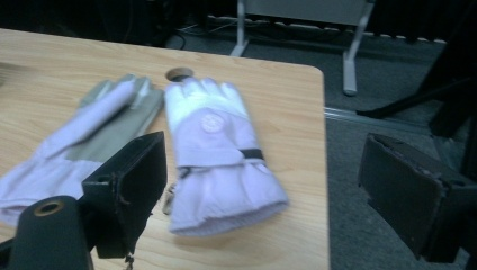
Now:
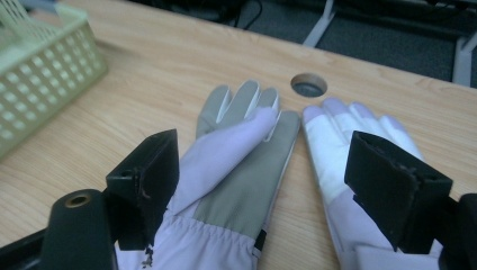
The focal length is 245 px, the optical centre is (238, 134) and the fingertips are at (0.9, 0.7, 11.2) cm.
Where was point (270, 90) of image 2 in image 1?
[142, 78]
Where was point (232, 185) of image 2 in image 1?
[100, 136]
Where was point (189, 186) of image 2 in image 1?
[61, 138]
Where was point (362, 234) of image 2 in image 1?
[187, 142]
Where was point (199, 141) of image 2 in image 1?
[76, 112]
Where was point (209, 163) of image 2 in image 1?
[79, 122]
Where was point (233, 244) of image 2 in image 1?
[92, 168]
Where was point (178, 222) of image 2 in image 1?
[49, 163]
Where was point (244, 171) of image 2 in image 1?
[111, 127]
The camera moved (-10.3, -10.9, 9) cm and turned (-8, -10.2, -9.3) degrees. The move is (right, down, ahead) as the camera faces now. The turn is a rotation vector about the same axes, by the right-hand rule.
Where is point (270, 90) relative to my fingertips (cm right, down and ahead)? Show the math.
Same point in image 1: (142, 78)
Lens distortion: small
With the camera's turn undone = (142, 78) rotated by (8, 10.2, 9.3) degrees = (199, 33)
Parallax in x = 199 - 270 = -71 px
Pixels from centre = 199 - 238 = -39 px
Depth = (focal length · move right - pixels from centre · move ahead) / parallax = (245 · (-10.3) - (-39) · 9) / (-71) = (-2523.5 - (-351)) / (-71) = -2172.5 / (-71) = 30.6 cm
Right of the camera = (x - centre x) · depth / focal length = (270 - 238) · 30.6 / 245 = 4.0 cm
Down from the camera = (y - centre y) · depth / focal length = (90 - 134) · 30.6 / 245 = -5.5 cm
From the fingertips = (right, down, depth) - fingertips = (4.0, -5.5, 30.6) - (0.9, 0.7, 11.2) = (3.1, -6.2, 19.4) cm
Would the fingertips close on that exact spot? no
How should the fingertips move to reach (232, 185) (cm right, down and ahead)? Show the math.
Same point in image 1: (100, 136)
Lens distortion: small
With the camera's turn undone = (100, 136) rotated by (8, 10.2, 9.3) degrees = (155, 85)
Parallax in y = 85 - 185 = -100 px
Pixels from centre = 85 - 134 = -49 px
Depth = (focal length · move down - pixels from centre · move ahead) / parallax = (245 · (-10.9) - (-49) · 9) / (-100) = (-2670.5 - (-441)) / (-100) = -2229.5 / (-100) = 22.3 cm
Right of the camera = (x - centre x) · depth / focal length = (232 - 238) · 22.3 / 245 = -0.5 cm
Down from the camera = (y - centre y) · depth / focal length = (185 - 134) · 22.3 / 245 = 4.6 cm
From the fingertips = (right, down, depth) - fingertips = (-0.5, 4.6, 22.3) - (0.9, 0.7, 11.2) = (-1.4, 3.9, 11.1) cm
Would the fingertips close on that exact spot? no
